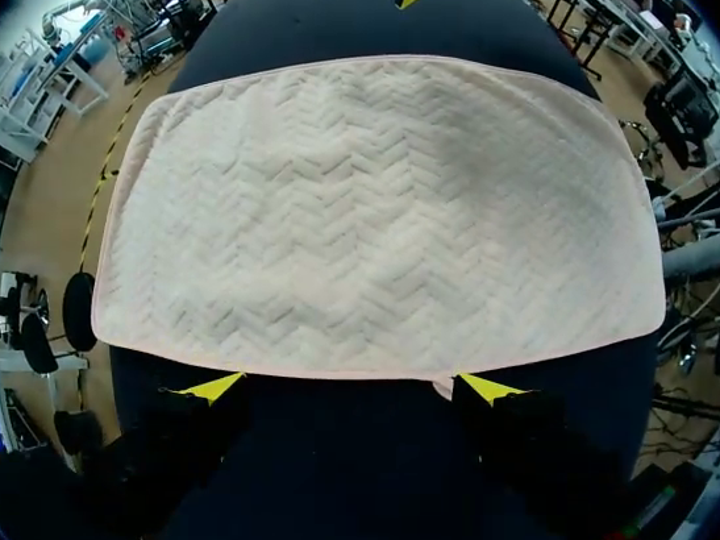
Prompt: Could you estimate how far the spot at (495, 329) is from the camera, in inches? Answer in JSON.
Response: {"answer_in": 8}

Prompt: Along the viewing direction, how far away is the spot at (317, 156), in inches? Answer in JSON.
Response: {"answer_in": 9}

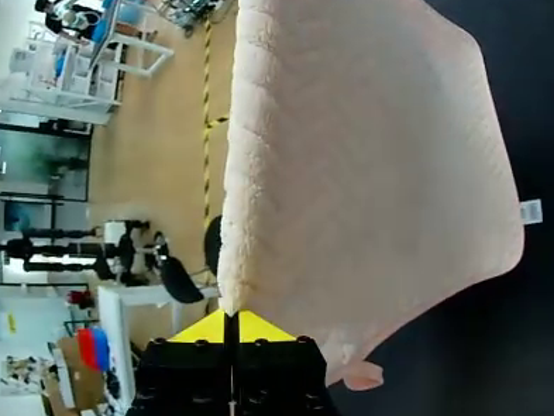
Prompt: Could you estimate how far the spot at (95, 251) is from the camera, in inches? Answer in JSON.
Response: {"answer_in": 82}

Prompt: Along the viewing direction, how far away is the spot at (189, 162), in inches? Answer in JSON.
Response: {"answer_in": 80}

